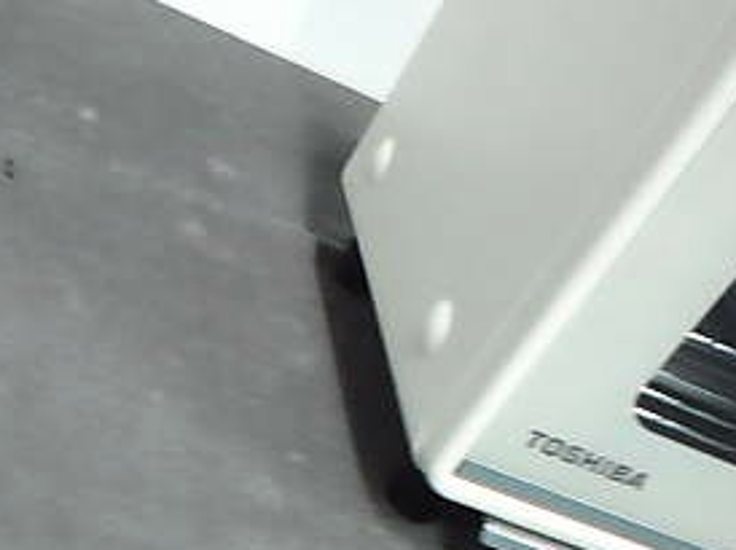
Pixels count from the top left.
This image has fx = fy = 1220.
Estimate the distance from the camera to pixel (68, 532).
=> 30.4 cm.
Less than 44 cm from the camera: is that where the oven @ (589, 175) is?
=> Yes.
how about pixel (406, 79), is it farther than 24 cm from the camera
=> Yes.
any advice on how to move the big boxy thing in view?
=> make sure it's unplugged and cool, then lift it from underneath with a firm grip on both sides.
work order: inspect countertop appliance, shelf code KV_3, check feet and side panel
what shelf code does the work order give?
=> shelf code KV_3
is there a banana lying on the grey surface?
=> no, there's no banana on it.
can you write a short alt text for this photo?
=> a tilted, slightly blurry close-up of a pale toshiba appliance sitting on a mottled grey surface.
